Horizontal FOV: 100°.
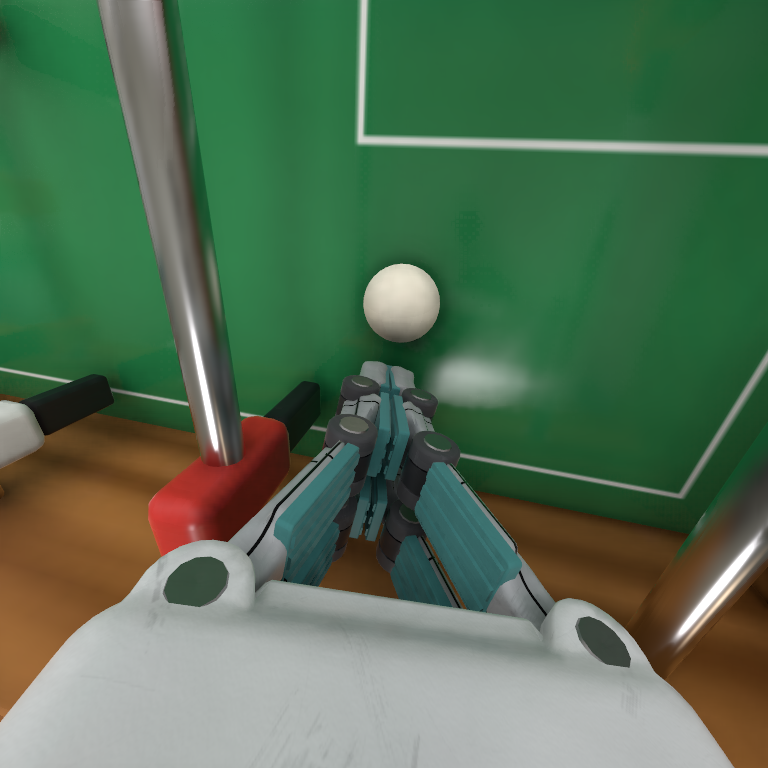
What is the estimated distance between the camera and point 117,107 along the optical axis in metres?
0.15

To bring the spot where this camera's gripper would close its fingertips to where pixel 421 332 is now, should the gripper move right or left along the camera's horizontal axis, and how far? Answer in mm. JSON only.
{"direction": "right", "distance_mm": 19}

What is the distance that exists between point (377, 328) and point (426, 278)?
0.03 metres

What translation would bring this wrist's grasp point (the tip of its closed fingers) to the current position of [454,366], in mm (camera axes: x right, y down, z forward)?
(39, -27, 16)

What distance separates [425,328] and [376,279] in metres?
0.03

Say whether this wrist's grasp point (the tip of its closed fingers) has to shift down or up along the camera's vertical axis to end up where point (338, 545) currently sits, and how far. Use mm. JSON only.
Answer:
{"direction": "down", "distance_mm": 33}

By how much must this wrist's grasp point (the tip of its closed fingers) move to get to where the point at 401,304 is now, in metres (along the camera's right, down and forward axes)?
(0.010, -0.049, -0.024)

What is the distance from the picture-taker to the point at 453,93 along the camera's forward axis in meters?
0.12

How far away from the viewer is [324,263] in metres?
0.16

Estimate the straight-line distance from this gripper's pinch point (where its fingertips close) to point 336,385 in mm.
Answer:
47

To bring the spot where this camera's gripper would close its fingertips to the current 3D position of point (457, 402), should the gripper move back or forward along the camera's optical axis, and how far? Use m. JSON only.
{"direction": "forward", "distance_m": 0.024}

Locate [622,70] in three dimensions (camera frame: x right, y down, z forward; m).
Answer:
(0.080, -0.106, 0.108)

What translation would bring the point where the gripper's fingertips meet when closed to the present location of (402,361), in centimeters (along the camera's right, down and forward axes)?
(1.3, -3.0, 2.1)

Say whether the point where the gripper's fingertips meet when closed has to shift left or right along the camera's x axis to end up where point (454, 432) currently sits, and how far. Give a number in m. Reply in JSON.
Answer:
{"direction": "right", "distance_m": 0.043}

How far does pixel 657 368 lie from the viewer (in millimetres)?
144

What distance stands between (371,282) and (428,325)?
0.097 ft

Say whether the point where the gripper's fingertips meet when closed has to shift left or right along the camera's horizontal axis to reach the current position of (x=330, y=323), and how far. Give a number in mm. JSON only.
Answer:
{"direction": "left", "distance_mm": 25}

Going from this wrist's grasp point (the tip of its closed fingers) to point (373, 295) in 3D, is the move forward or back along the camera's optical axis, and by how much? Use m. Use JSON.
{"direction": "back", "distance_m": 0.020}

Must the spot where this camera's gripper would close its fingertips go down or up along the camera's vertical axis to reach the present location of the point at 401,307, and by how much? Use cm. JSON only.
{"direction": "up", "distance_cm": 4.8}

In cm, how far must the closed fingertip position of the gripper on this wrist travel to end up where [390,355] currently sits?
4.0
